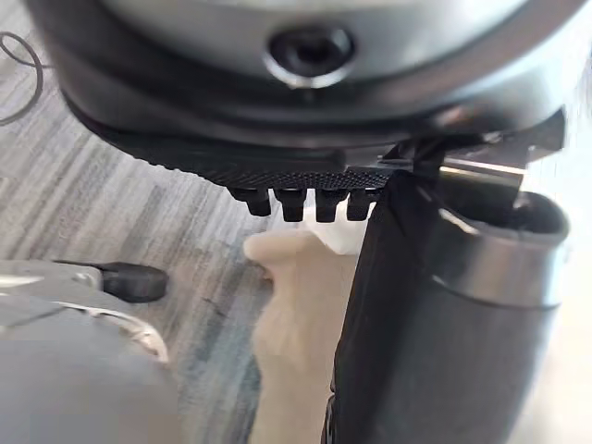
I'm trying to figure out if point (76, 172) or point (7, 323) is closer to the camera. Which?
It's point (7, 323).

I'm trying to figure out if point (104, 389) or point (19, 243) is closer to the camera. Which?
It's point (104, 389).

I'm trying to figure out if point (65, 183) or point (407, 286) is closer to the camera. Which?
It's point (407, 286).

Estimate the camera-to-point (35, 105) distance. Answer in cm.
Somewhere near 46.4 centimeters.

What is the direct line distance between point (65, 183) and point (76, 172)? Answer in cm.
My estimate is 2.6 centimeters.

